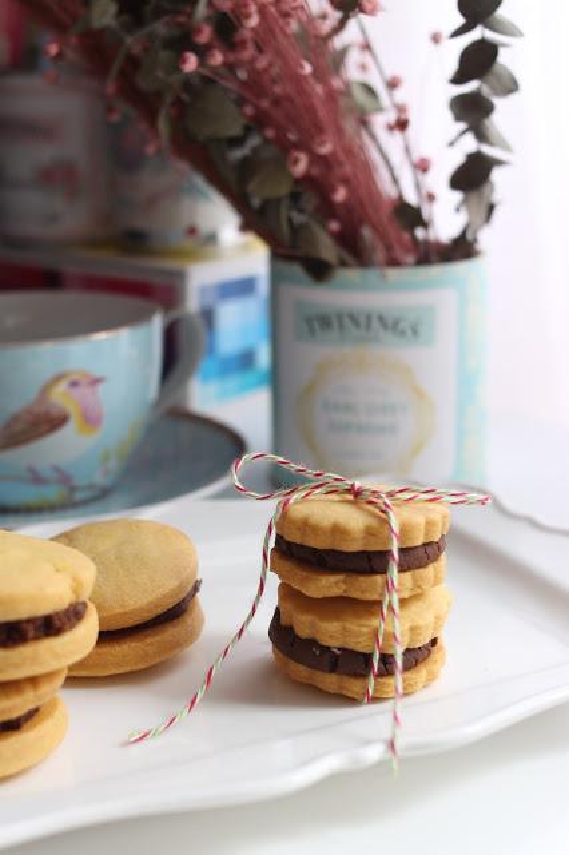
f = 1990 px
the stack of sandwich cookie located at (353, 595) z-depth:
541 mm.
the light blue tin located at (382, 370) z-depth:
724 mm.
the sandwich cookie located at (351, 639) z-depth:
543 mm.
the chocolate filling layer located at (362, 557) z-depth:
539 mm.
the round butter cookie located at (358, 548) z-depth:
537 mm.
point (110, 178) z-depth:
932 mm.
